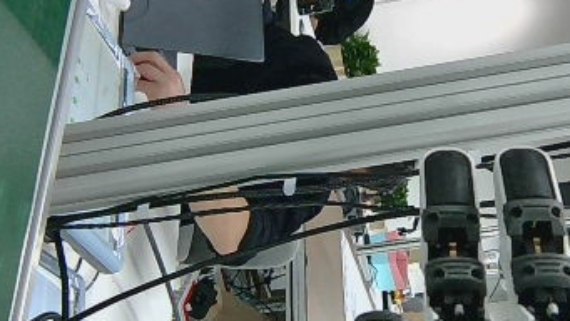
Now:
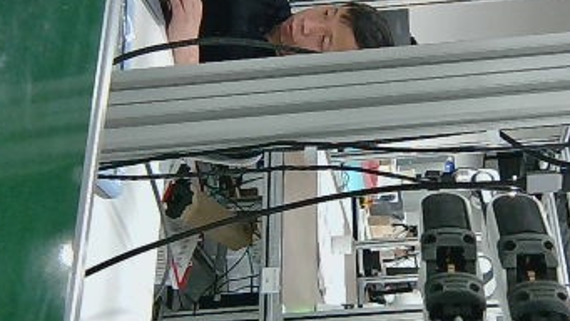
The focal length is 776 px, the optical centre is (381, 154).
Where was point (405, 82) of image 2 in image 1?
[386, 106]
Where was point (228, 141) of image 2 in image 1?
[211, 178]
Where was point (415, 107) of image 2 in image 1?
[397, 130]
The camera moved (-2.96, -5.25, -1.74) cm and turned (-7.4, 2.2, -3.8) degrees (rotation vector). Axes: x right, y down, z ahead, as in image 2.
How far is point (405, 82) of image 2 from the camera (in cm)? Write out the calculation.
Match in image 1: (386, 106)
Lens distortion: small
With the camera's turn undone = (386, 106) rotated by (7.4, -2.2, 3.8) degrees = (363, 3)
Shift in y = 3 - 82 = -79 px
Pixels from centre = 3 - 154 = -151 px
Depth = (focal length × move down - pixels from centre × move ahead) / shift = (776 × (-5.25) - (-151) × (-1.74)) / (-79) = (-4074 - 262.74) / (-79) = -4336.74 / (-79) = 54.9 cm
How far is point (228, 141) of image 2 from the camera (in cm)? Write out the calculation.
Match in image 1: (211, 178)
Lens distortion: small
With the camera's turn undone = (211, 178) rotated by (7.4, -2.2, 3.8) degrees = (181, 65)
Shift in y = 65 - 141 = -76 px
Pixels from centre = 65 - 154 = -89 px
Depth = (focal length × move down - pixels from centre × move ahead) / shift = (776 × (-5.25) - (-89) × (-1.74)) / (-76) = (-4074 - 154.86) / (-76) = -4228.86 / (-76) = 55.6 cm
